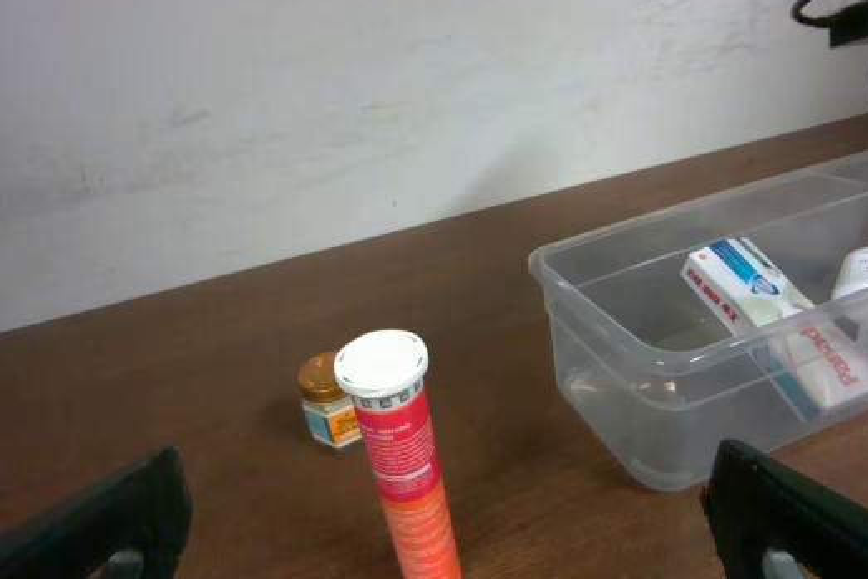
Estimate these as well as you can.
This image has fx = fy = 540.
<question>Gripper yanks the small gold-lidded jar at [324, 398] sideways, camera view: which way does it go, right or left?</question>
<answer>right</answer>
<question>Would the camera flash's light be stronger by the time it reached the white cap at [379, 364] than at the small gold-lidded jar at [324, 398]?</question>
<answer>yes</answer>
<question>If air were blown at the container at [668, 387] from the photo's middle outward, which way would the container at [668, 387] be pushed, right or left?</question>
<answer>right</answer>
